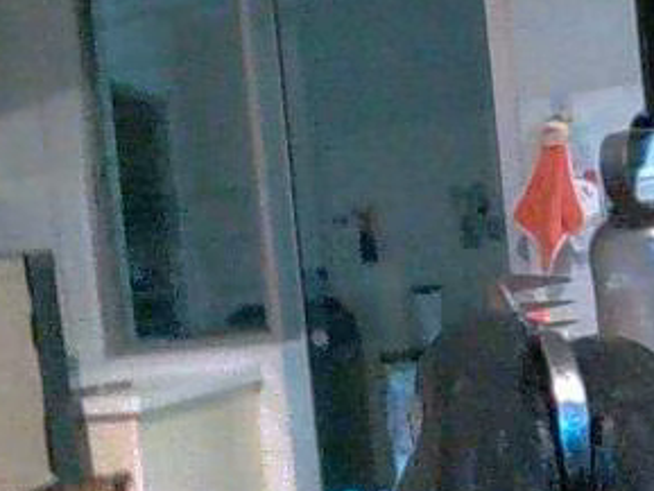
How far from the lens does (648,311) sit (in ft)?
1.867

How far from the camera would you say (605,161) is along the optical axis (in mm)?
571

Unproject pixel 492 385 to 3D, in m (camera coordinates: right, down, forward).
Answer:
(0.014, 0.012, 0.078)

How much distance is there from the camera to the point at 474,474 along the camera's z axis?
6.6cm

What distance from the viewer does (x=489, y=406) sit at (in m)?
0.075

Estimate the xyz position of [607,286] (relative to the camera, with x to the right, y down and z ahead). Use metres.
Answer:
(0.190, 0.027, 0.599)

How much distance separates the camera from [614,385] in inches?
3.11

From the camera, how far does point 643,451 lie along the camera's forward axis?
69mm

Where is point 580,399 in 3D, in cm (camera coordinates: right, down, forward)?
(2.2, 1.3, 7.7)

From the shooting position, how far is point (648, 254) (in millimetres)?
570

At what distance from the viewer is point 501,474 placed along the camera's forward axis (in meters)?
0.066

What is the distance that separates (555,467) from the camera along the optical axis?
2.78 inches
